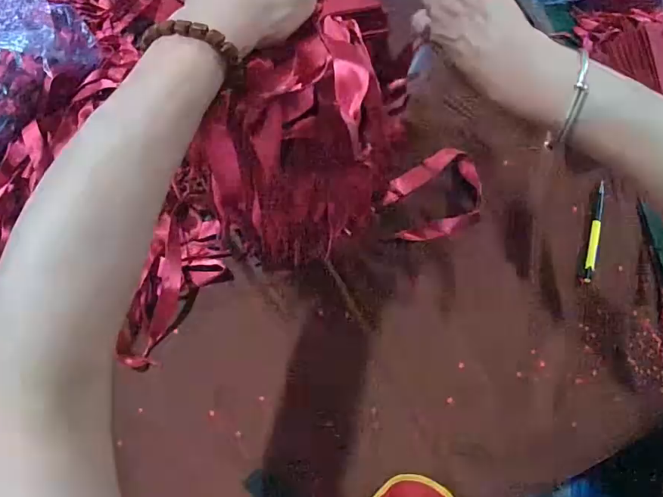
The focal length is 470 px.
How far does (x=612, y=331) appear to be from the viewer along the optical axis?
444 millimetres

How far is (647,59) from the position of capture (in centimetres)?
44.5

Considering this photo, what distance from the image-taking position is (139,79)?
7.50 inches

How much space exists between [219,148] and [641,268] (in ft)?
1.566

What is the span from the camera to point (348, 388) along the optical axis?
43.0 centimetres

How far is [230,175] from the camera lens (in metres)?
0.276

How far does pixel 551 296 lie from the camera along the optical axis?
45.5 cm

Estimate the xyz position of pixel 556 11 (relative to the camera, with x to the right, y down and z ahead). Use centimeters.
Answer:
(32.5, -36.1, 56.6)

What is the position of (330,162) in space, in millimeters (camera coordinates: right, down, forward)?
(-1, -63, 338)

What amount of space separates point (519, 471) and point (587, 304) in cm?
19.5

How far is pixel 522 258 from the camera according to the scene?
465 millimetres

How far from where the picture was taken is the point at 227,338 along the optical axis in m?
0.793

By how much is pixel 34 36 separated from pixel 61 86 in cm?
7.8

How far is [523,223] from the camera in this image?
477 millimetres

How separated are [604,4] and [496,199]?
0.376m

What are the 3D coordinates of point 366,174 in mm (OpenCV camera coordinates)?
(26, -58, 359)
